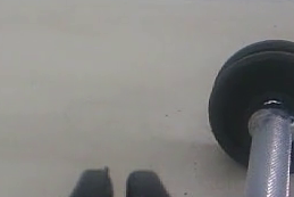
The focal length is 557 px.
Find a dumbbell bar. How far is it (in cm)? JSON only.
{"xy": [271, 158], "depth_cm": 33.3}
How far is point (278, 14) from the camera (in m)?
0.644
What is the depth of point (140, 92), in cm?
49.4
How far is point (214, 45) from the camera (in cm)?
57.4
